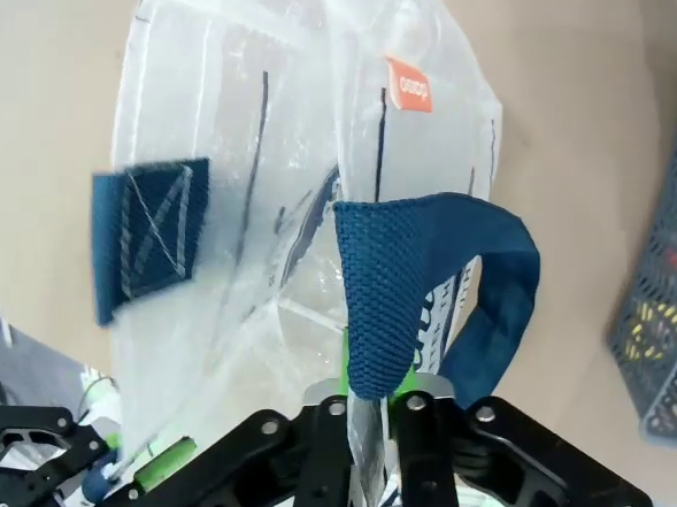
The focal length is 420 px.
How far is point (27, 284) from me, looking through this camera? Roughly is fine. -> around 503 mm
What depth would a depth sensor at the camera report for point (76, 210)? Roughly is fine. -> around 436 mm
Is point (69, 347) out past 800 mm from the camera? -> no
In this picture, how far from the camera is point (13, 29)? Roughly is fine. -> around 382 mm
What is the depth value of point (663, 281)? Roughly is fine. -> around 260 mm
